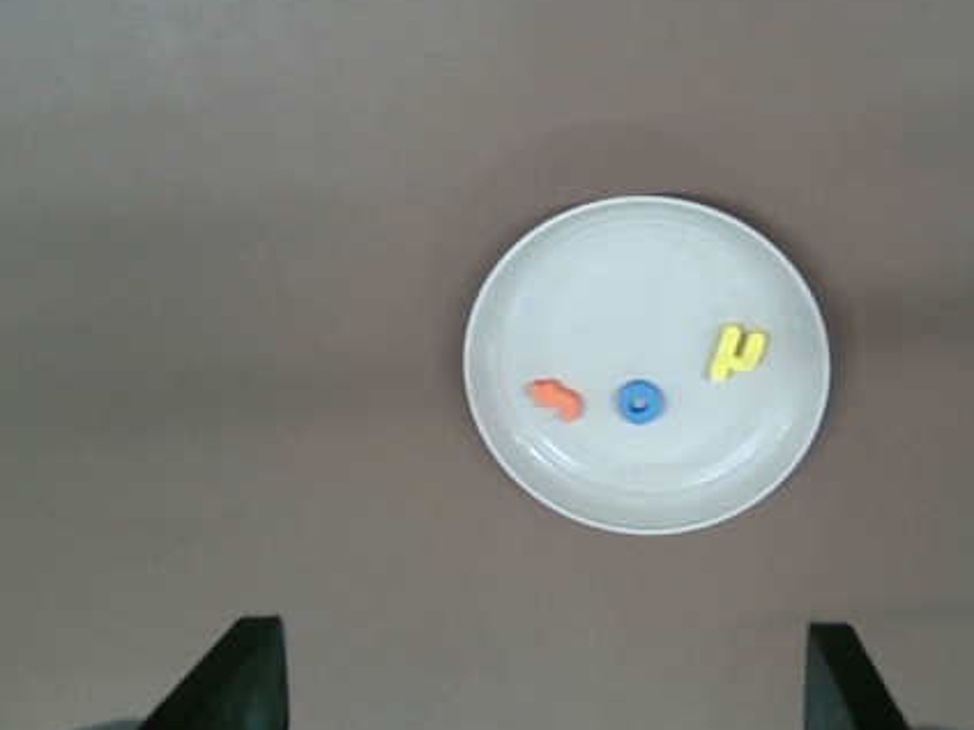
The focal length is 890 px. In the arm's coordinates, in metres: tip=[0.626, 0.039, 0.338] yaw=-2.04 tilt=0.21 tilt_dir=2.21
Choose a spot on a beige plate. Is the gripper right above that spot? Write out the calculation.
Beige plate: at (632, 259)
Spot straight below the gripper: (645, 245)
Offset right in the image ≈ -0.008 m
Offset up in the image ≈ -0.007 m
Image right, in the arm's axes = (cos(yaw), sin(yaw)) = (cos(-2.04), sin(-2.04)) = (-0.452, -0.892)
Image up, in the arm's axes = (-sin(yaw), cos(yaw)) = (0.892, -0.452)
Move = offset right × image right + offset up × image up = -0.008 × (-0.452, -0.892) + (-0.007) × (0.892, -0.452) = (-0.003, 0.010) m
Goal = tip + move = (0.626, 0.039) + (-0.003, 0.010) = (0.623, 0.049) m
Length of the move = √((-0.003)² + 0.010²) = 0.010 m
Lined up (within 0.02 m)? 0.010 < 0.02, so yes
